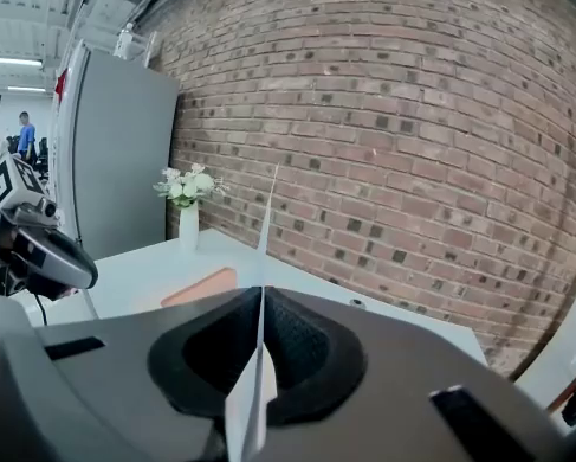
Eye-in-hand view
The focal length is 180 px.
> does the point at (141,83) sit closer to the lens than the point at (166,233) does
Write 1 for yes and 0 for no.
1
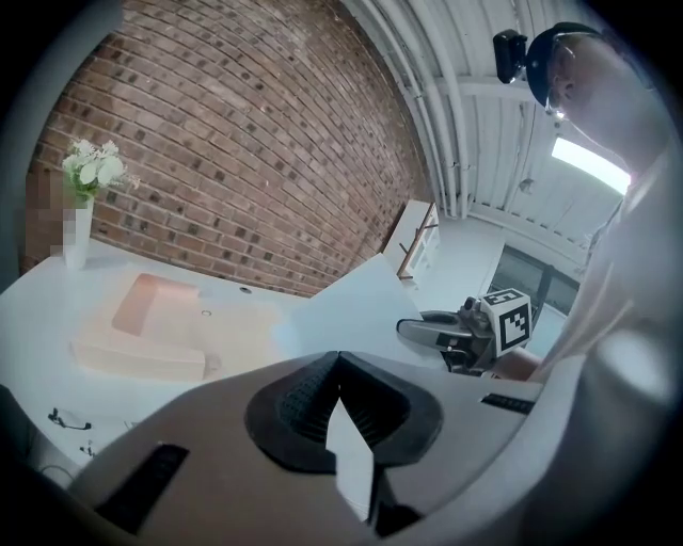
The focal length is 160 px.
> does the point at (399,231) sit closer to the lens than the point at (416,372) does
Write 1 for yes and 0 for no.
0
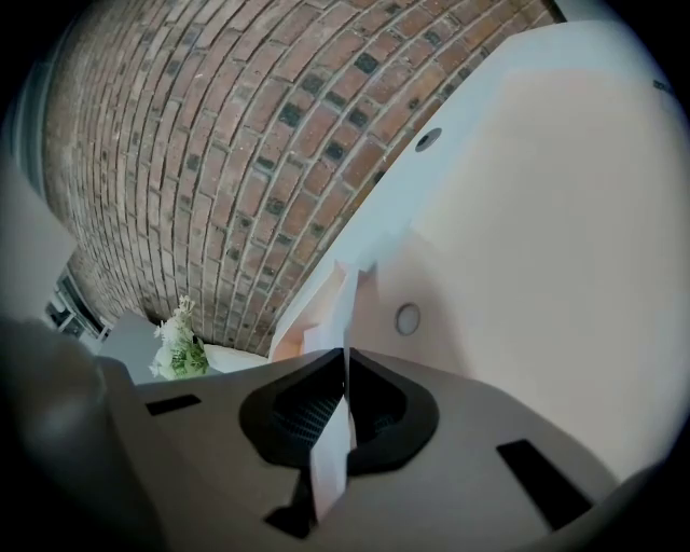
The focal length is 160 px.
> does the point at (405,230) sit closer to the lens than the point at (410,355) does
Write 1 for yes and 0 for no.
0
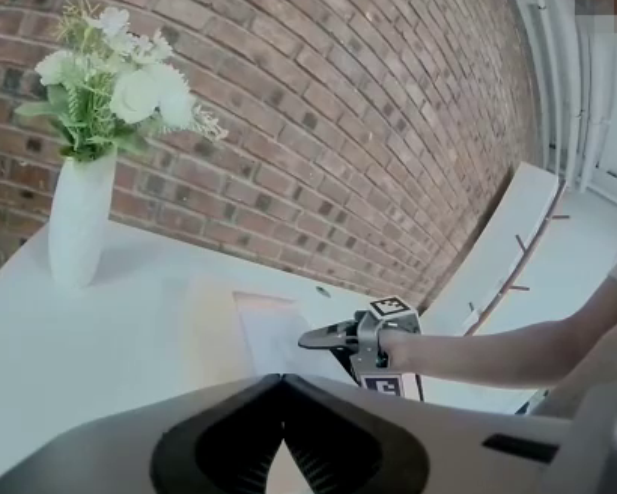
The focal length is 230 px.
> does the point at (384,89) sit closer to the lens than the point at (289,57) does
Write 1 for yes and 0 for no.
0
